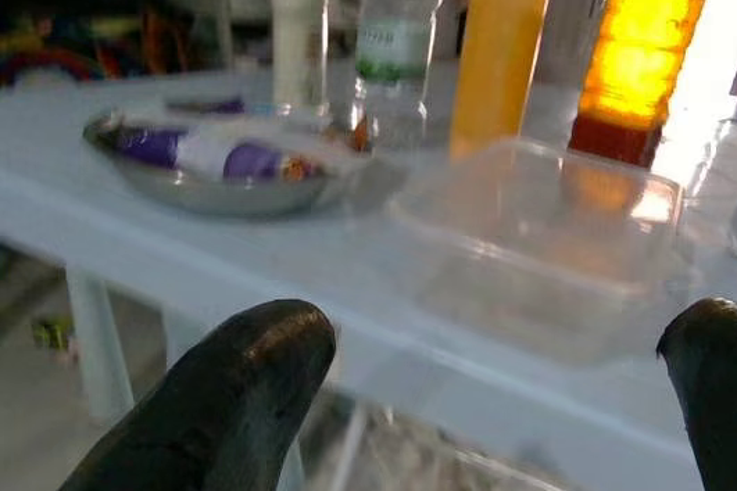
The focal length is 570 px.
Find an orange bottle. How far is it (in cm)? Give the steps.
Pixel: (655, 4)
Opposite edges: (597, 43), (678, 71)
Span in pixels = sqrt((678 - 597)^2 + (71 - 43)^2) = 86 px
Physical span: about 5.6 cm
Distance from the camera = focal length * physical span / span in pixels = 570 * 5.6 / 86 = 37.1 cm
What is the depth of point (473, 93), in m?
0.41
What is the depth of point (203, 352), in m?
0.07
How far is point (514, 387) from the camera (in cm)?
22.4
